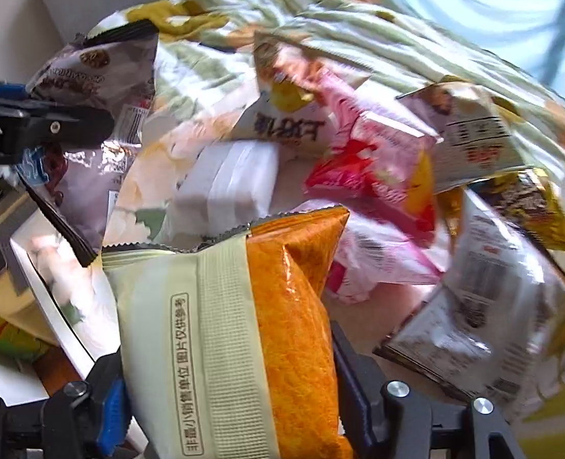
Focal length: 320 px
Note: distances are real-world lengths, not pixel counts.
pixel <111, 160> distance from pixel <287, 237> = 3.5 in
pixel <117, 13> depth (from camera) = 28.4 in
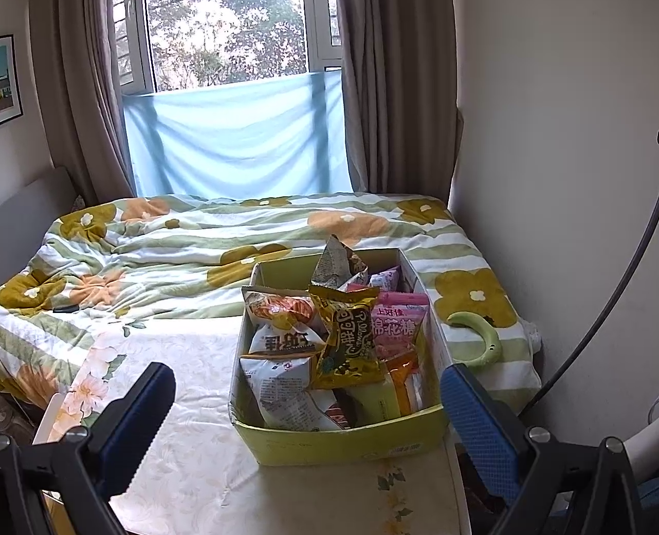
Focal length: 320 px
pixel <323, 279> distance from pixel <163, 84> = 64.1 in
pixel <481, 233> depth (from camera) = 50.3 in
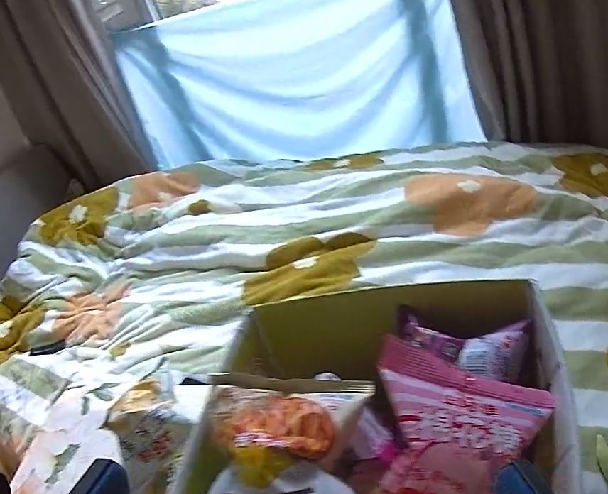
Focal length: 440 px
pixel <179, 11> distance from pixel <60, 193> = 34.2 in
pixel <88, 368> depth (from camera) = 36.5 in
